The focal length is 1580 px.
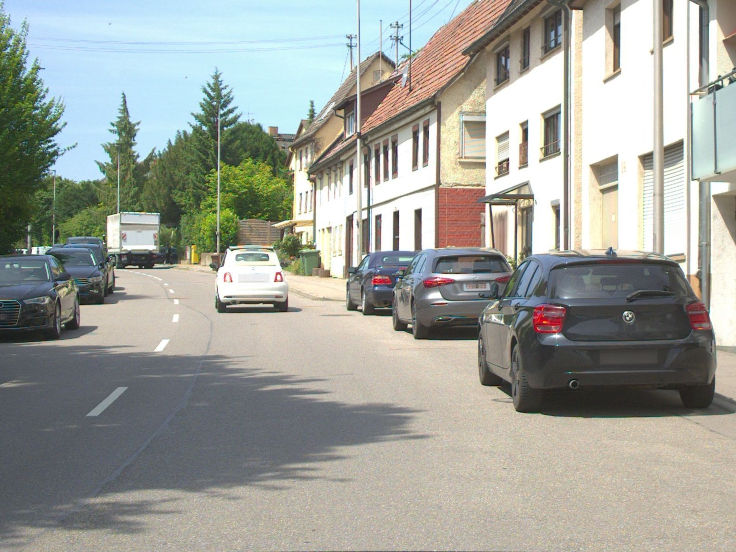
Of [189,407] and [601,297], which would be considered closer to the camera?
[601,297]

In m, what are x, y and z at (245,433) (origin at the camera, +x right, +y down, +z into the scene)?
(-1.01, 1.30, 13.10)

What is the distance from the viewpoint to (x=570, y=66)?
115 feet

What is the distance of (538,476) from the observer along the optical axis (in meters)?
10.4

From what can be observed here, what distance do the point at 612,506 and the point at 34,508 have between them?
341 centimetres

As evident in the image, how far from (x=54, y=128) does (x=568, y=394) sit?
31402mm

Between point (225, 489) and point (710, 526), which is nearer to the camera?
point (710, 526)

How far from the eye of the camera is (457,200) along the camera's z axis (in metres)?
43.7

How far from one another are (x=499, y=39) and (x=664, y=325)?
27.7m

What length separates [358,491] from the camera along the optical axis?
9.98 m

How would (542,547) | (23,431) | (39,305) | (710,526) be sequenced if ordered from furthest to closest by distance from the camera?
(39,305)
(23,431)
(710,526)
(542,547)

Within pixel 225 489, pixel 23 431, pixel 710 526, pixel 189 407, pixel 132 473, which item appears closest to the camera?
pixel 710 526

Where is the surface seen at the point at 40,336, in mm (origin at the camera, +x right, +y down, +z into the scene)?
(-5714, 1053, 27532)

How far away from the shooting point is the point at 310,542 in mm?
8255

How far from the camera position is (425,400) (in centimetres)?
1553

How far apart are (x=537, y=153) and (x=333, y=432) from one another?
26090 mm

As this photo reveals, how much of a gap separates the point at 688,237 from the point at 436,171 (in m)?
20.1

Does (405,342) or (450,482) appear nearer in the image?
(450,482)

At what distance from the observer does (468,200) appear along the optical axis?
4372 cm

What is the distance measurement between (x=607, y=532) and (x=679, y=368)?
509cm

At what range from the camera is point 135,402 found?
15.7m

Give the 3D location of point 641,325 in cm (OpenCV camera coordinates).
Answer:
(233, 42, 1338)

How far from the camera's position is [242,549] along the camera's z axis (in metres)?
8.07
